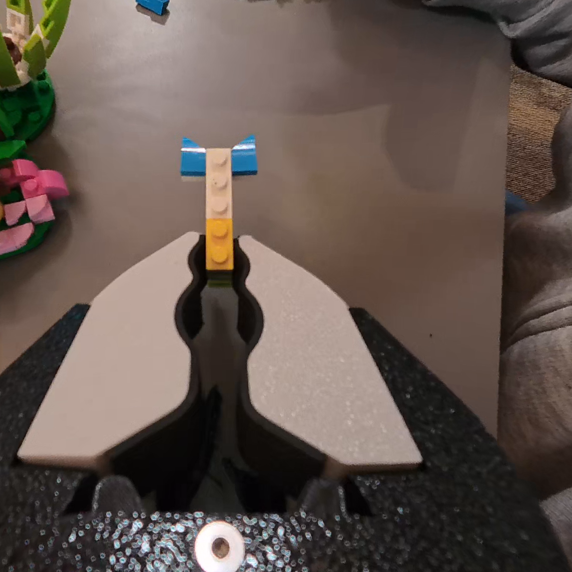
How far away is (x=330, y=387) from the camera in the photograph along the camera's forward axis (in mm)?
79

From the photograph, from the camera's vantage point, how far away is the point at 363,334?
9.2 centimetres

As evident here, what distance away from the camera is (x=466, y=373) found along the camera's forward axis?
17.8cm

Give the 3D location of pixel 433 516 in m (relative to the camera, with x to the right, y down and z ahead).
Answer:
(0.019, 0.032, 0.063)

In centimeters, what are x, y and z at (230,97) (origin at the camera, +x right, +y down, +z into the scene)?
(-3.0, -9.5, 19.6)

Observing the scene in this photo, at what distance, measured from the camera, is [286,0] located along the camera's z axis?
23.4 centimetres

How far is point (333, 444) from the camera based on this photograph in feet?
0.23

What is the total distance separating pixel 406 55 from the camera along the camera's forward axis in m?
0.24

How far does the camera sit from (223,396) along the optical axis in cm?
14.6

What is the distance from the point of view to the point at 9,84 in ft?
0.45

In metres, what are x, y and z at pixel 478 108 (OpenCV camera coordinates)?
(0.102, -0.099, 0.241)

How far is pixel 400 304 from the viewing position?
181mm
